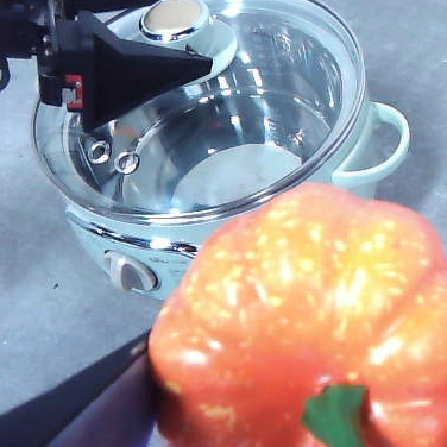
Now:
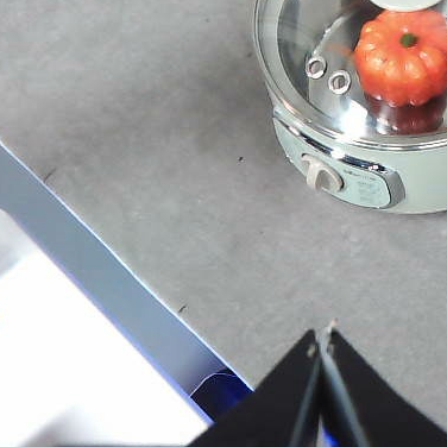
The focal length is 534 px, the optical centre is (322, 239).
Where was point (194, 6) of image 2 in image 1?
[6, 145]
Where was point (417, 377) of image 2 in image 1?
out of view
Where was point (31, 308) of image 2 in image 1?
out of view
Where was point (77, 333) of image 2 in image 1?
out of view
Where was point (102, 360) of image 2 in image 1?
out of view
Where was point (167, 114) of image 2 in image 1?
out of view
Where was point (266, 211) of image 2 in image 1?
[88, 337]
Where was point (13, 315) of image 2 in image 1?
out of view
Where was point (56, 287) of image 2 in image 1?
out of view
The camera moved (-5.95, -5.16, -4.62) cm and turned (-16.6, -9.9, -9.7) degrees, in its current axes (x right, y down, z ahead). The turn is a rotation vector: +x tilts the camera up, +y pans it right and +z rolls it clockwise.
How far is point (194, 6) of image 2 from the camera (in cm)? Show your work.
Match in image 1: (6, 145)
Lens distortion: small
With the camera's turn undone = (6, 145) rotated by (16.6, 9.9, 9.7) degrees = (127, -60)
Parallax in x = 127 - 194 = -67 px
Pixels from centre = 127 - 322 = -195 px
Depth = (focal length × move right - pixels from centre × move ahead) / parallax = (534 × (-5.95) - (-195) × (-4.62)) / (-67) = (-3177.3 - 900.9) / (-67) = -4078.2 / (-67) = 60.9 cm
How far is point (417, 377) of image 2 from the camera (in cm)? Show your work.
Match in image 1: out of view, so can't triangulate
Estimated depth ≈ 43.9 cm
